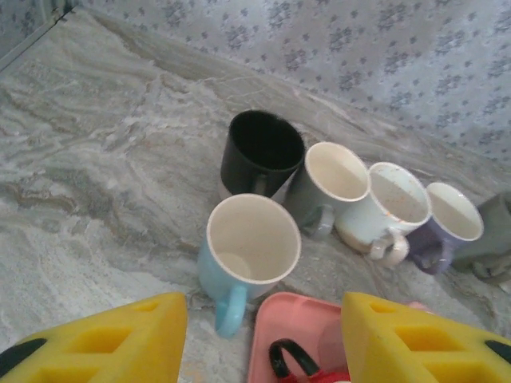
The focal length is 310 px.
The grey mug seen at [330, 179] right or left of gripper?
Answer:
right
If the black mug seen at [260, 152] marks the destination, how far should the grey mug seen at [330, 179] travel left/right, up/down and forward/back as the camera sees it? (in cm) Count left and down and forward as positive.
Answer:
+8.5, -3.3, -0.6
